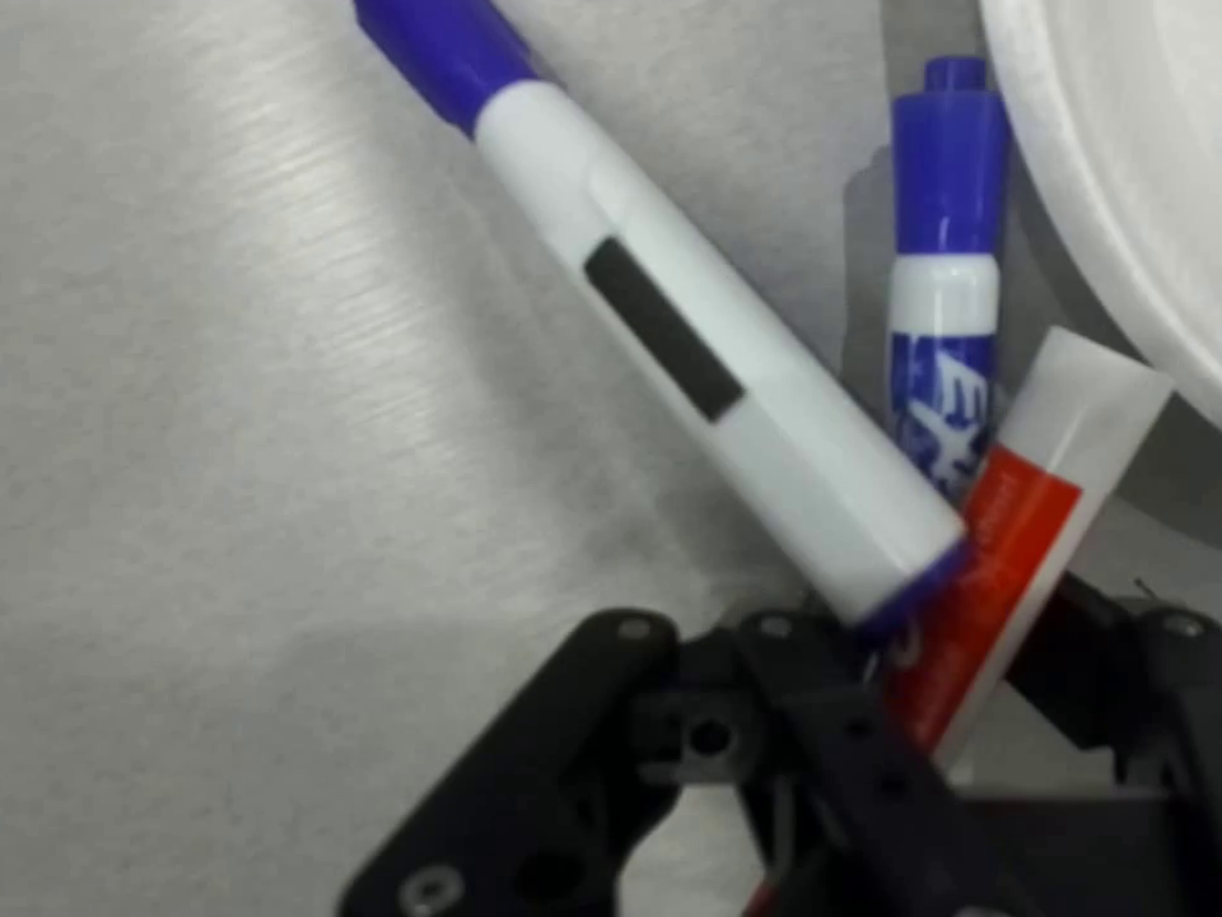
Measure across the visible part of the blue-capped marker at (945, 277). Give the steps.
Actual span ≈ 1.6 cm
Edges: (891, 276), (999, 278)
Span in pixels = sqrt((999 - 891)^2 + (278 - 276)^2) = 108 px
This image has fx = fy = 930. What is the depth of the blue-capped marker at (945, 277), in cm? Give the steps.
Distance from the camera = focal length * actual span / span in pixels = 930 * 1.6 / 108 = 13.8 cm
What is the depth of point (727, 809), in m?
0.123
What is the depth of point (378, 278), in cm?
16.6
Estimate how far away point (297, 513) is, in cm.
17.6
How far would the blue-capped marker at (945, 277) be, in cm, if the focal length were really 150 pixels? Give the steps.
Distance from the camera = focal length * actual span / span in pixels = 150 * 1.6 / 108 = 2.2 cm
